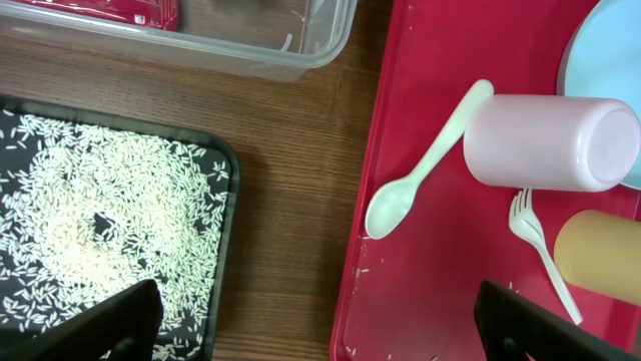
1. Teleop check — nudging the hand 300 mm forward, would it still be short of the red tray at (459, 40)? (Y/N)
N
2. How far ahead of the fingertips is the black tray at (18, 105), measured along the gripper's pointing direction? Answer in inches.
5.5 in
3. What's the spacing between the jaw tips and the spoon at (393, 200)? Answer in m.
0.176 m
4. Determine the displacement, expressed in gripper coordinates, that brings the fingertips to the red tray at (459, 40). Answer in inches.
4.5 in right, 2.3 in up and 8.6 in forward
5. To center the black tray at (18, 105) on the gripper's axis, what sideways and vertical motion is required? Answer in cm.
19.8 cm left and 2.4 cm up
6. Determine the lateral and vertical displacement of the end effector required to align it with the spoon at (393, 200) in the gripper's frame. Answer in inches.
2.3 in right and 2.2 in down
